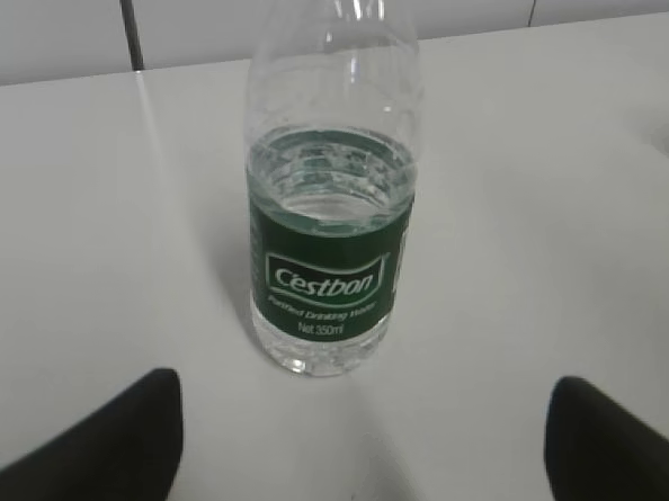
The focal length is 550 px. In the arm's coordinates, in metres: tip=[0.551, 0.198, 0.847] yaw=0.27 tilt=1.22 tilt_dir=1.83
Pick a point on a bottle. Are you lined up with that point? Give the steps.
Bottle: pixel (330, 225)
Where the gripper would land if it went straight down: below the picture
Error right in the picture ~ -0.013 m
Error up in the picture ~ 0.066 m
Picture right, in the arm's axes = (cos(yaw), sin(yaw)) = (cos(0.27), sin(0.27)) = (0.964, 0.267)
Picture up, in the arm's axes = (-sin(yaw), cos(yaw)) = (-0.267, 0.964)
Move = error right * picture right + error up * picture up = -0.013 * (0.964, 0.267) + 0.066 * (-0.267, 0.964) = (-0.030, 0.060) m
Goal = tip + move = (0.551, 0.198) + (-0.030, 0.060) = (0.521, 0.258) m
Length of the move = sqrt((-0.030)**2 + 0.060**2) = 0.067 m
Lined up (within 0.02 m)? 0.067 >= 0.02, so no
